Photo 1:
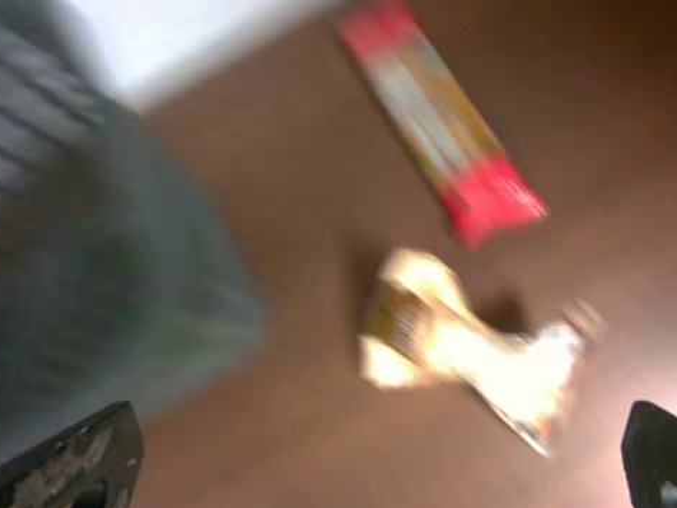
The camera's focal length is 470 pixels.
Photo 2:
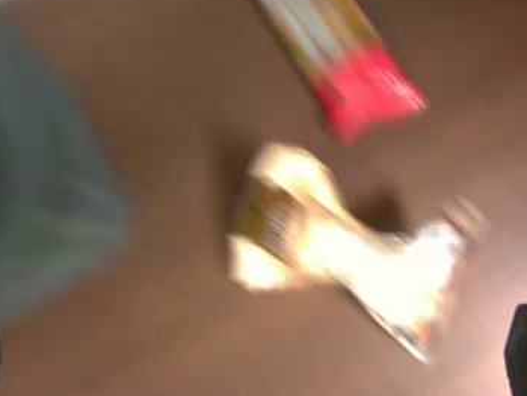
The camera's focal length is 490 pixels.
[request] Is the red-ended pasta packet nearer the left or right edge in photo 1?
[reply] right
